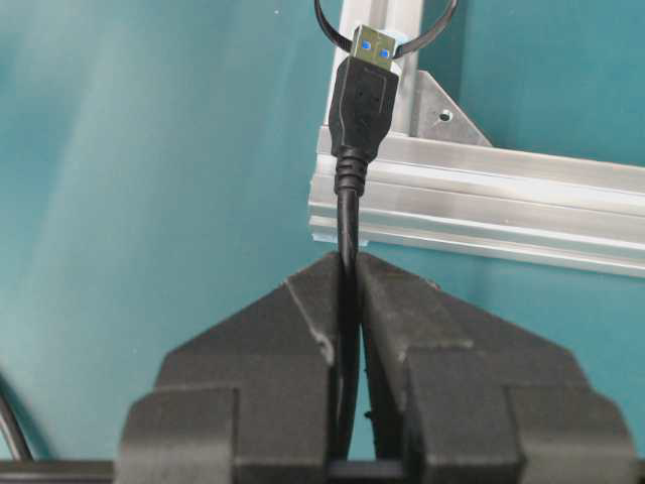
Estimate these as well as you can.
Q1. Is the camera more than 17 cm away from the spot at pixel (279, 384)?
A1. Nope.

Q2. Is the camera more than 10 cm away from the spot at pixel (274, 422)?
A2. Nope.

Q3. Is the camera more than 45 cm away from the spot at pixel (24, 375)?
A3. Nope.

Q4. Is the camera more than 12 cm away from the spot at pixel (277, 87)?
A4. Yep.

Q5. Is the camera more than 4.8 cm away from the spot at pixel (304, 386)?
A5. Yep.

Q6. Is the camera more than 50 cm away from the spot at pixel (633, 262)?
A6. Nope.

